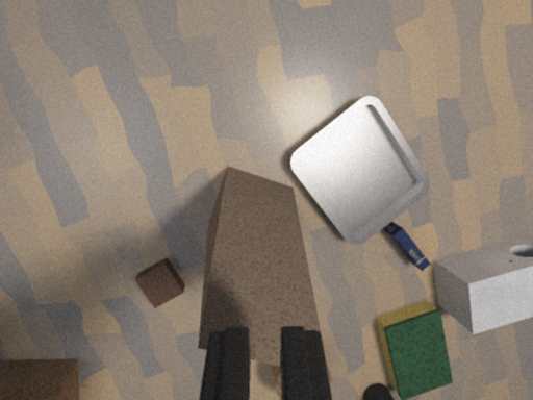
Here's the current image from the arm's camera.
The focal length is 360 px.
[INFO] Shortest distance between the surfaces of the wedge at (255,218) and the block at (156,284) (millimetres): 51
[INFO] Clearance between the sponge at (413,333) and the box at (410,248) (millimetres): 50
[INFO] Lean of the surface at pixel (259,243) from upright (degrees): 18
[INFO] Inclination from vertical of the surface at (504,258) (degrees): 1
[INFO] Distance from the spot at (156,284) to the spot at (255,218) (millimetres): 129
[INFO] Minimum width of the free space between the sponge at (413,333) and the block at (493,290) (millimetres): 12
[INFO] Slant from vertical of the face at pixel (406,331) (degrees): 90
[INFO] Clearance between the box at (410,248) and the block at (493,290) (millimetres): 20
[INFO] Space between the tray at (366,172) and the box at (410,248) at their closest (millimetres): 11
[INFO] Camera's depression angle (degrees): 75
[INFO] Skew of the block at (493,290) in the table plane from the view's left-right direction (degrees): 13
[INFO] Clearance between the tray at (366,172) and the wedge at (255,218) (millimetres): 8
